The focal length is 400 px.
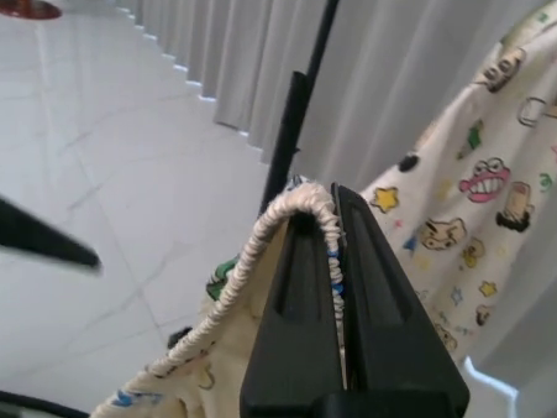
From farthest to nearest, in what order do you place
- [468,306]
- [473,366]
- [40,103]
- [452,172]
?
[40,103]
[473,366]
[468,306]
[452,172]

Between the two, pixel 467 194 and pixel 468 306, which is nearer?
pixel 467 194

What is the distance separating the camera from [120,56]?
234.6cm

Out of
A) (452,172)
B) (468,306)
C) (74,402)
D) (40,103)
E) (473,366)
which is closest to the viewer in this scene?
(452,172)

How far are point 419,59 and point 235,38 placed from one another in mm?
972

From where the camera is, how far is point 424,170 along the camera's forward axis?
0.42 metres

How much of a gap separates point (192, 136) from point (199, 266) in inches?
31.23

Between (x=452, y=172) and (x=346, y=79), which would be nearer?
(x=452, y=172)

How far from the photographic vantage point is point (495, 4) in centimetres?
95.6

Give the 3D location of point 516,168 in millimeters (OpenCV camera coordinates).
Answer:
(275, -46, 453)

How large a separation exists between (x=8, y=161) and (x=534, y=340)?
177.5cm

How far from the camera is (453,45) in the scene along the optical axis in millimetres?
1064

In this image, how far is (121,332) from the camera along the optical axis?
106.0 centimetres

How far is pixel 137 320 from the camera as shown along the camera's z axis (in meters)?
1.09

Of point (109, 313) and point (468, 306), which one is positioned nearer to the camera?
point (468, 306)

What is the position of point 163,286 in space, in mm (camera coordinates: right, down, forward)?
(-339, 227, 1198)

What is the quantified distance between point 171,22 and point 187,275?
70.60 inches

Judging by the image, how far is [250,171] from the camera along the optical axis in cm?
174.9

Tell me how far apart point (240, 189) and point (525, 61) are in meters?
1.31

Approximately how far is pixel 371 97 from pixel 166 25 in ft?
5.56

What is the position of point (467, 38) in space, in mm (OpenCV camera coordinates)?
(495, -446, 1031)

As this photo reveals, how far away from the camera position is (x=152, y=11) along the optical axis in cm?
259.8

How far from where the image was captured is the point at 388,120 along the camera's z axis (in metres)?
1.27
